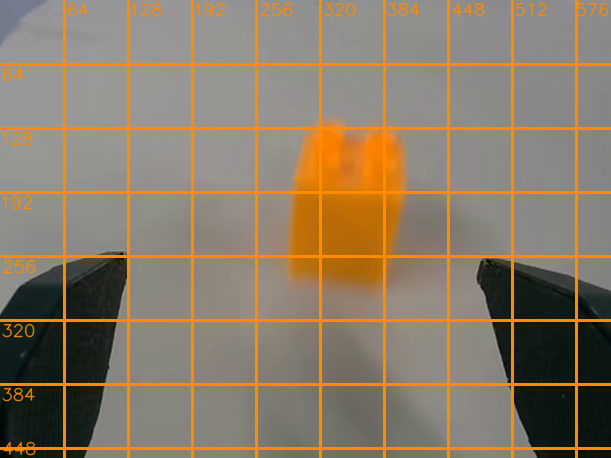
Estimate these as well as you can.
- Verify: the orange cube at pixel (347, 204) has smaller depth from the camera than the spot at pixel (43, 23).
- Yes
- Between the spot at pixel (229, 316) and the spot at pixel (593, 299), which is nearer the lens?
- The spot at pixel (593, 299)
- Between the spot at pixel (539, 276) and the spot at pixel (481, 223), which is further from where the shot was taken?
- The spot at pixel (481, 223)
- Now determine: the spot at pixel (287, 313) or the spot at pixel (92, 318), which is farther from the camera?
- The spot at pixel (287, 313)
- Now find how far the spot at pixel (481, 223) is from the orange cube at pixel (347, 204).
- 6.6 cm
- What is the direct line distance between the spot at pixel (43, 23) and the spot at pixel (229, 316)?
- 30.5 cm
